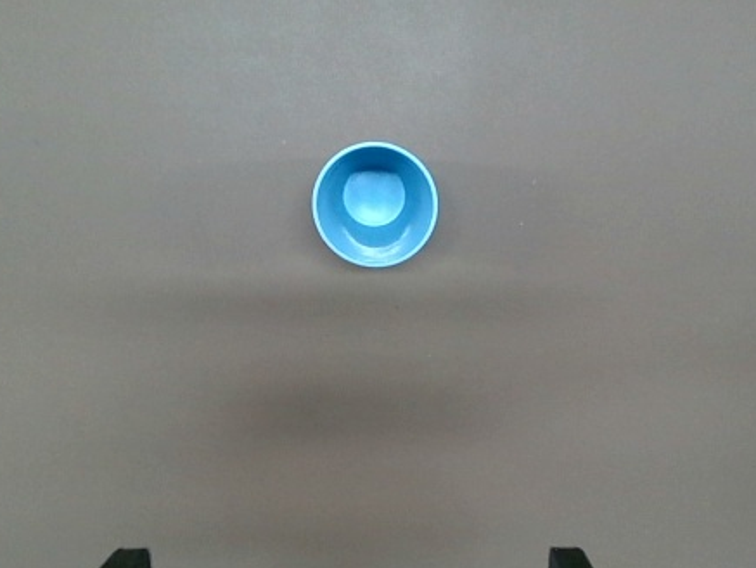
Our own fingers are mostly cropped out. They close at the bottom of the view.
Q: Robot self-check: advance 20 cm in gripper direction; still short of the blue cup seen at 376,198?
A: yes
